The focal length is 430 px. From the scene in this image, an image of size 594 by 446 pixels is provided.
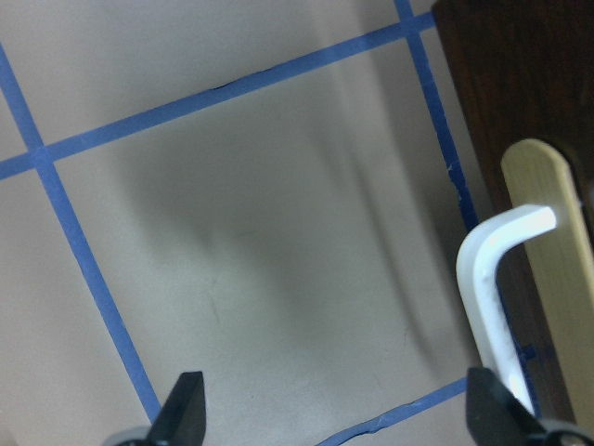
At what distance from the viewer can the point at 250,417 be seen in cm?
28.5

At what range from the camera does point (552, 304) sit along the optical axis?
182 mm

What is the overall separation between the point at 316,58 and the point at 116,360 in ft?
0.745

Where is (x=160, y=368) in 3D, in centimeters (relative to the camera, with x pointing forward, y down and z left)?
(27.4, 9.1, 8.9)

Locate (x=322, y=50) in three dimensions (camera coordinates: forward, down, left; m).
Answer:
(0.271, -0.110, -0.014)

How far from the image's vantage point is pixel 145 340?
27.1cm

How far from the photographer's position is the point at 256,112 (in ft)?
0.881

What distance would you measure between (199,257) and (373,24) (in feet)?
0.607

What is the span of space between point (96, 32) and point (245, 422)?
259 mm

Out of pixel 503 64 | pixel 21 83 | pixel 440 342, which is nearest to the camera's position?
pixel 503 64

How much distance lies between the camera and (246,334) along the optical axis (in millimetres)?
280

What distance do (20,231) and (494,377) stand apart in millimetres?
260

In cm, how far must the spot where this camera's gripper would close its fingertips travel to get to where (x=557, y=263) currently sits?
10.0

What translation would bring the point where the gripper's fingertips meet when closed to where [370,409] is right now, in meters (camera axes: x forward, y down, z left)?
(0.136, 0.069, -0.037)

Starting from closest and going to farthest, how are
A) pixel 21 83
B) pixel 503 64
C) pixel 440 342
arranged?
pixel 503 64
pixel 21 83
pixel 440 342

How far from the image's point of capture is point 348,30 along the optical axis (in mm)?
272

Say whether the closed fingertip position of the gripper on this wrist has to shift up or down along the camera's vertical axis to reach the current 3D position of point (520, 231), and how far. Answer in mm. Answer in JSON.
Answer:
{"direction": "up", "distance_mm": 55}

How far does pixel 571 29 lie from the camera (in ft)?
0.507

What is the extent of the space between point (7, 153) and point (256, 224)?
0.151m

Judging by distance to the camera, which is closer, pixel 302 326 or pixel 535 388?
pixel 302 326

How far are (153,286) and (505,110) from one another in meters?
0.219

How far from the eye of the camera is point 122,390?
10.70 inches

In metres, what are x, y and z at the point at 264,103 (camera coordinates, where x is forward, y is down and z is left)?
(0.269, -0.076, 0.022)

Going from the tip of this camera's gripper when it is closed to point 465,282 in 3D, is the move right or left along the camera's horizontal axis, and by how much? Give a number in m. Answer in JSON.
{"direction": "right", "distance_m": 0.047}

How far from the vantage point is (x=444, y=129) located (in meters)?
0.286

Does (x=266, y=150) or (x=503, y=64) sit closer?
(x=503, y=64)

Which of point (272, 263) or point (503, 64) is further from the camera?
point (272, 263)
